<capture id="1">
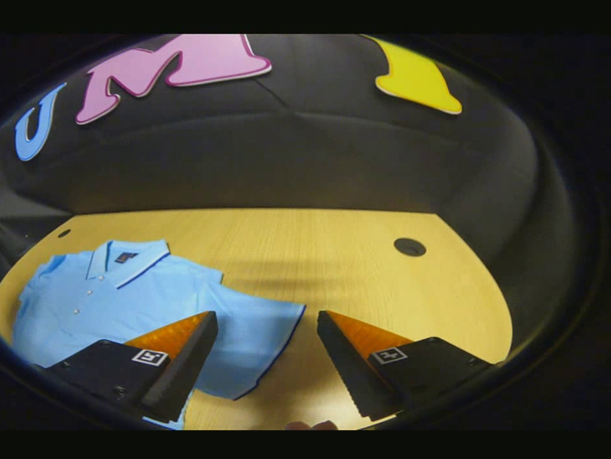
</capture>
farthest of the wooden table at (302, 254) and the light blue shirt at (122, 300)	The wooden table
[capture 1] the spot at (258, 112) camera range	292 mm
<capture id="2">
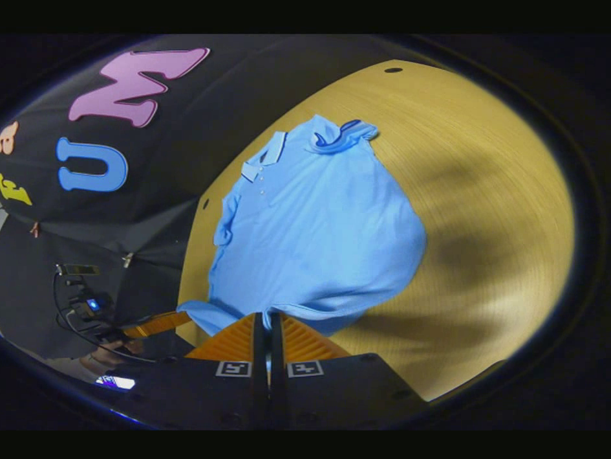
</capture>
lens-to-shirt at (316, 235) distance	248 mm
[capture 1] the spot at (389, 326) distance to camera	207 mm
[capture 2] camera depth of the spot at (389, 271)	163 mm
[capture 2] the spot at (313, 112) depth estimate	423 mm
